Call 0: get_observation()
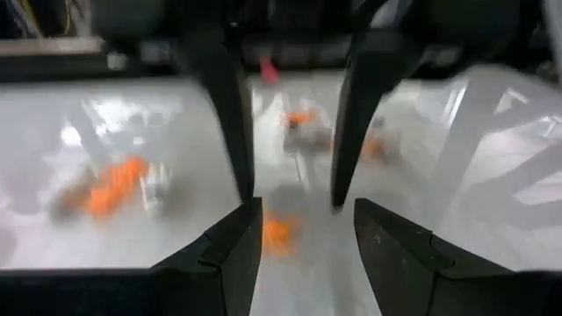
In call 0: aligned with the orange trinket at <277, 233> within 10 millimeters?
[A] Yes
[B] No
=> [B]
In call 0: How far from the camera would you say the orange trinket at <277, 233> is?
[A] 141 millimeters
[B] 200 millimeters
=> [A]
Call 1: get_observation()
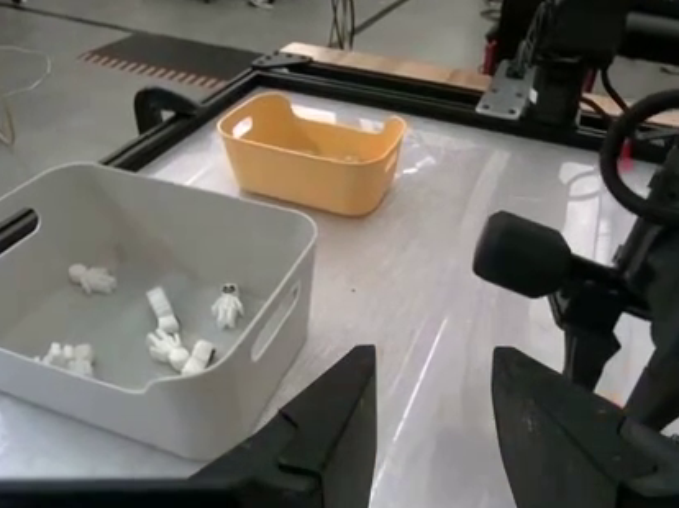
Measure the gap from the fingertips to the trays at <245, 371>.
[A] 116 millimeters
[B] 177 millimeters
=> [B]
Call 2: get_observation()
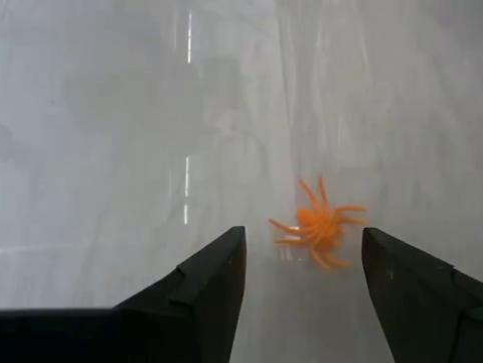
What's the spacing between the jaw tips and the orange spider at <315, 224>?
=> 14 millimeters
